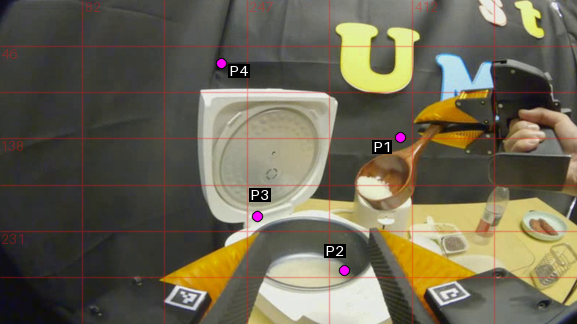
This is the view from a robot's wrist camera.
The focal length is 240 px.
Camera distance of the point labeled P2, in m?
0.440 metres
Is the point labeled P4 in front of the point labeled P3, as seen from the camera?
nope
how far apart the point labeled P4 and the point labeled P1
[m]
0.859 metres
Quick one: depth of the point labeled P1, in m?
0.879 metres
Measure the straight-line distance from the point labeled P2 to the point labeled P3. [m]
0.226 metres
